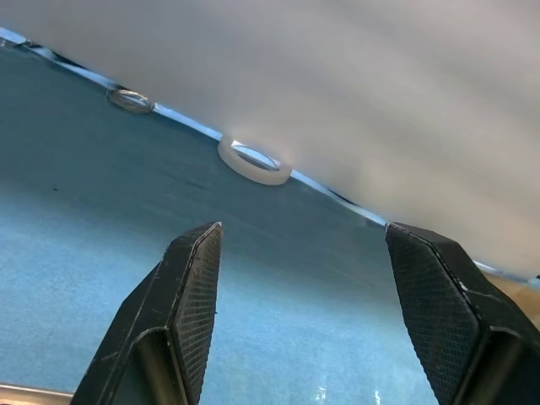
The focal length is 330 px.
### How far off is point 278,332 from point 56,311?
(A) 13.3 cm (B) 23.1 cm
A

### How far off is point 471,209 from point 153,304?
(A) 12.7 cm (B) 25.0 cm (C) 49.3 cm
C

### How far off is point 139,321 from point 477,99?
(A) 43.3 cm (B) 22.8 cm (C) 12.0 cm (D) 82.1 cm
A

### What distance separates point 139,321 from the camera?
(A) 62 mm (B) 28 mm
A

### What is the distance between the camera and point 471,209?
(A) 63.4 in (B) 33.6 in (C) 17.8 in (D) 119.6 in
C

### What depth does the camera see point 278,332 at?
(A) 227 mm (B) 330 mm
A

